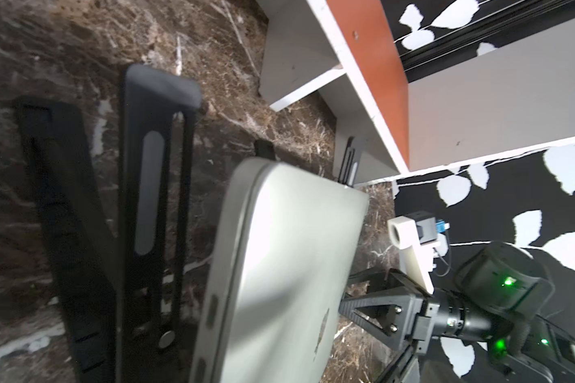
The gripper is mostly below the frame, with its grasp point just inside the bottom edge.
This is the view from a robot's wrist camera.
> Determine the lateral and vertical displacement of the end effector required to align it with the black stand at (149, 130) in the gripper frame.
5.4 cm left, 7.3 cm up
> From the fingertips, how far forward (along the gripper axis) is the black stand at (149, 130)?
4.0 cm
